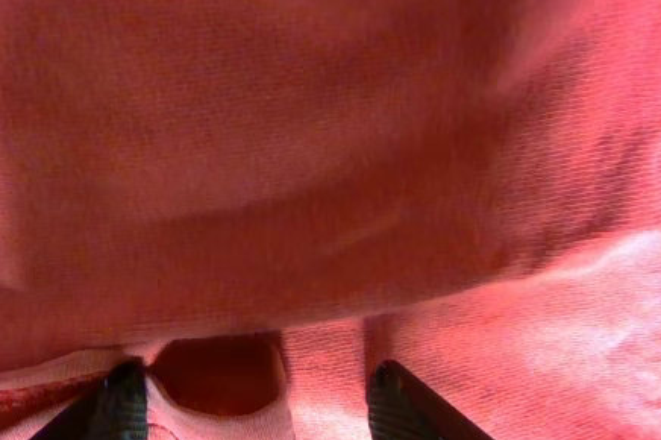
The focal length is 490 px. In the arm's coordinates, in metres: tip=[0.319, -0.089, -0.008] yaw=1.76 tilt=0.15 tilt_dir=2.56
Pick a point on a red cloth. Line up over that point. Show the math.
Red cloth: pixel (370, 146)
Where the gripper would land: (253, 387)
Offset right in the picture ~ 0.020 m
Offset up in the picture ~ 0.046 m
Picture right, in the arm's axes = (cos(yaw), sin(yaw)) = (cos(1.76), sin(1.76)) = (-0.188, 0.982)
Picture up, in the arm's axes = (-sin(yaw), cos(yaw)) = (-0.982, -0.188)
Move = offset right * picture right + offset up * picture up = 0.020 * (-0.188, 0.982) + 0.046 * (-0.982, -0.188) = (-0.049, 0.011) m
New position = tip + move = (0.319, -0.089) + (-0.049, 0.011) = (0.270, -0.078) m
Length of the move = sqrt((-0.049)**2 + 0.011**2) = 0.050 m
Lined up already (within 0.02 m)? 0.050 >= 0.02, so no
